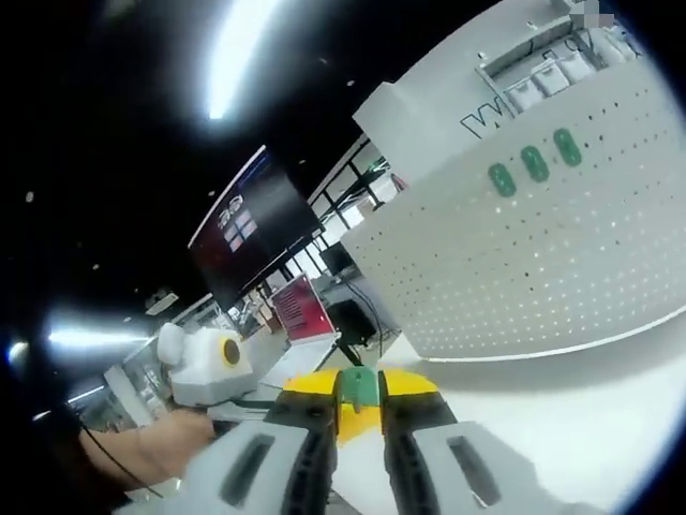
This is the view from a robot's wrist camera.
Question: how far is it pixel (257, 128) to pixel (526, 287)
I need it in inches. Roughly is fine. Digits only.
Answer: 107

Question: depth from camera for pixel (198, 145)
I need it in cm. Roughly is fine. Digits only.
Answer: 167

